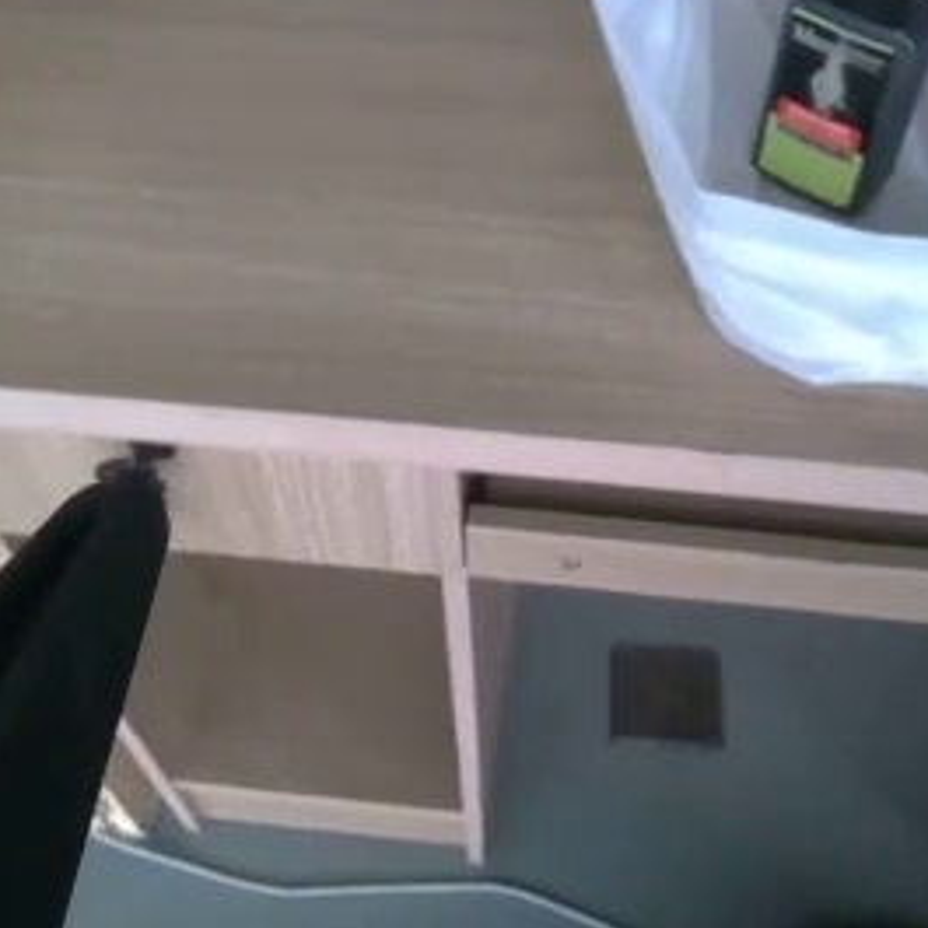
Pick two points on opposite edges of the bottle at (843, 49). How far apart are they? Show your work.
Real size ≈ 6.0 cm
Opposite edges: (783, 29), (922, 75)
Size in the image = √((922 − 783)² + (75 − 29)²) = 146 px
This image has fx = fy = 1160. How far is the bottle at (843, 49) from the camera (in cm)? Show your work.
Depth = focal length × real size / size in the image = 1160 × 6.0 / 146 = 47.7 cm
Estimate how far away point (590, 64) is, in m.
0.59
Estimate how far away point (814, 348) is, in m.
0.45
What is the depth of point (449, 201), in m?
0.53
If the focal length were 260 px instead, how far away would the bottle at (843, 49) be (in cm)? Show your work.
Depth = focal length × real size / size in the image = 260 × 6.0 / 146 = 10.7 cm
